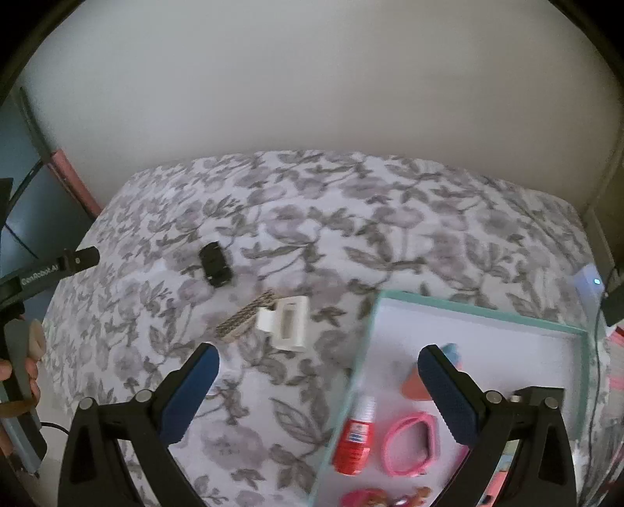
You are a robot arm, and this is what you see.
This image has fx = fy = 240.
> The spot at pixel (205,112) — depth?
The spot at pixel (205,112) sits about 16.9 in away.
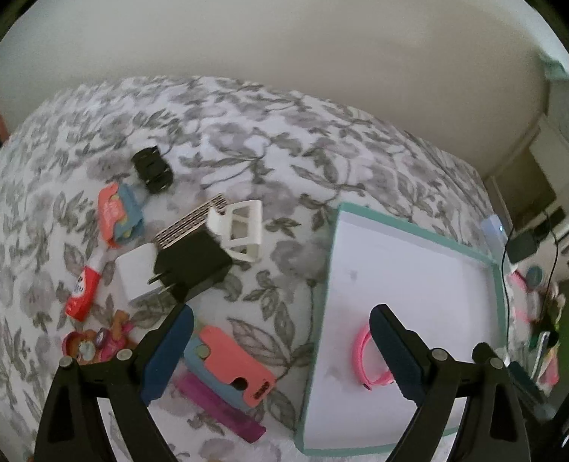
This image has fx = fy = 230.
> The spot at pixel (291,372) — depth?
The spot at pixel (291,372) sits about 6.6 in away.
